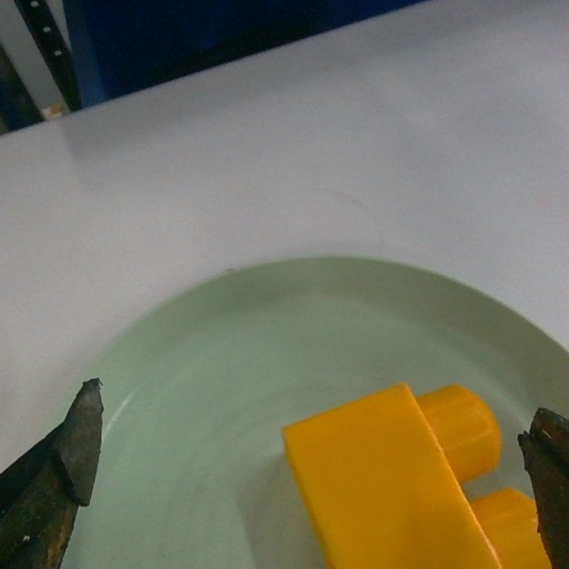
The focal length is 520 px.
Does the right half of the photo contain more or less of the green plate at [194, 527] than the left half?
less
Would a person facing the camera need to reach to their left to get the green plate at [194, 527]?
no
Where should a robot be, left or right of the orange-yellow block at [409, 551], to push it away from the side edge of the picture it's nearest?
right
